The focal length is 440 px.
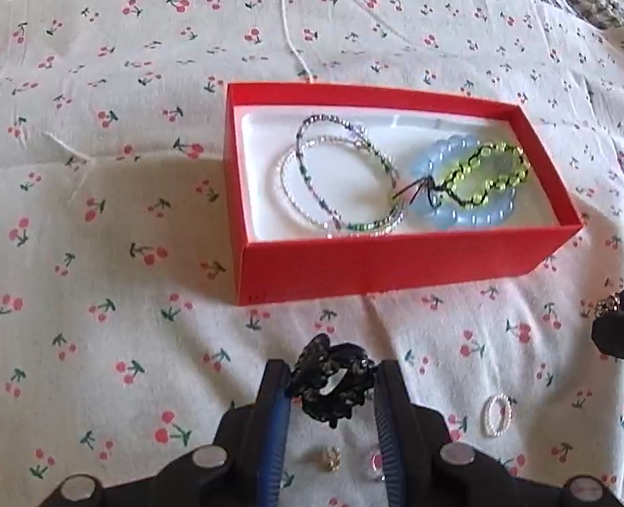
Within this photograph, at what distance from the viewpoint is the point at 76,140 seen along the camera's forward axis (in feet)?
0.725

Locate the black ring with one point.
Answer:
(330,381)

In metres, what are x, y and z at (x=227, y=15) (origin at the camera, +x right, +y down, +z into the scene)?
(-0.067, -0.185, 0.297)

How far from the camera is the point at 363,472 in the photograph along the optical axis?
6.94 inches

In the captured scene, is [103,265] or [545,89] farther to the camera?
[545,89]

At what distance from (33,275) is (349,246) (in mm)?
153

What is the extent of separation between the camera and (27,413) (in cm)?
15.4

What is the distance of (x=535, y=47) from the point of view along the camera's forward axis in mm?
374

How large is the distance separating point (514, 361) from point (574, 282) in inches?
3.14

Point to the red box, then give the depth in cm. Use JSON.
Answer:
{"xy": [390, 265], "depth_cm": 19.4}

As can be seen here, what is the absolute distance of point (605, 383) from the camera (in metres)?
0.199

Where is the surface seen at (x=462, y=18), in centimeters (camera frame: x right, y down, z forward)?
(14.1, -22.6, 35.4)

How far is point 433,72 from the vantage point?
0.299 m

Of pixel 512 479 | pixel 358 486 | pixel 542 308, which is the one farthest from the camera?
pixel 542 308

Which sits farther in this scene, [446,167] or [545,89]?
[545,89]

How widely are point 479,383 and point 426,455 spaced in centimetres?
14.4

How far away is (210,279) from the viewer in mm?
206

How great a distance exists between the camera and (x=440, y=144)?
226mm

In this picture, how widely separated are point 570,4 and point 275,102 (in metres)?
0.585
